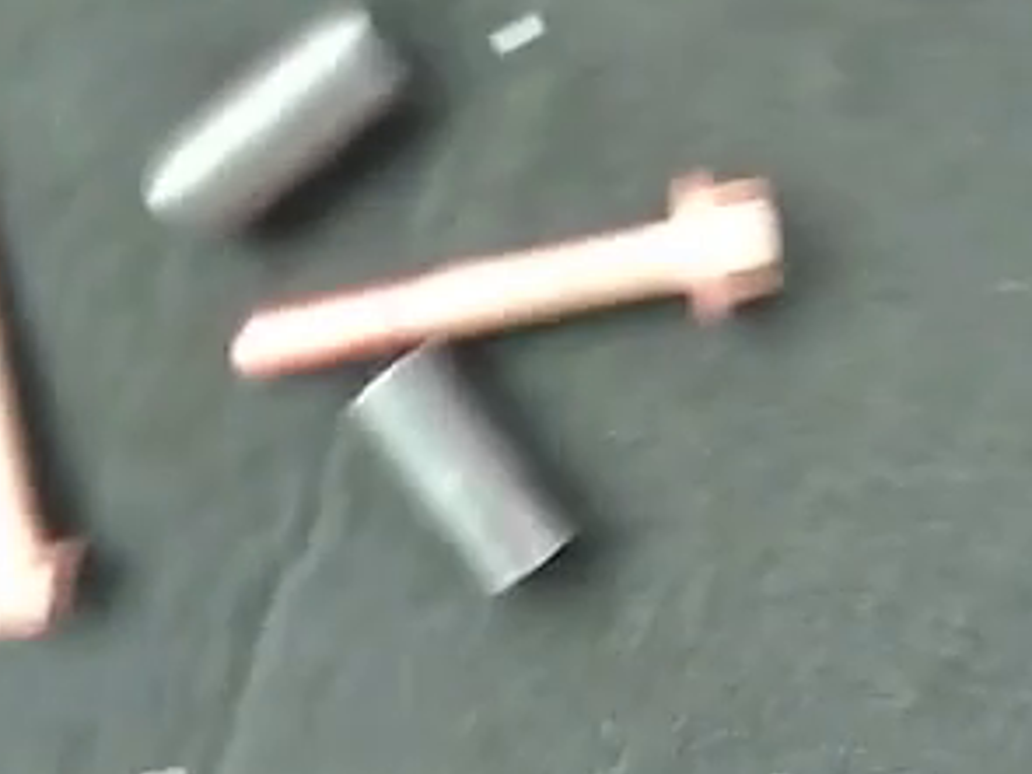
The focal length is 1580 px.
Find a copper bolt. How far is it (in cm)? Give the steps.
Position in the image: (711, 253)
Opposite edges: (291, 301), (777, 236)
Span in the image = sqrt((777 - 291)^2 + (301 - 236)^2) = 490 px
Actual span: about 6.7 cm
Depth = focal length * actual span / span in the image = 1580 * 6.7 / 490 = 21.6 cm
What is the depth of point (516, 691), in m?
0.236
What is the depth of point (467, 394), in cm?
22.0
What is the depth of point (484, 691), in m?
0.237
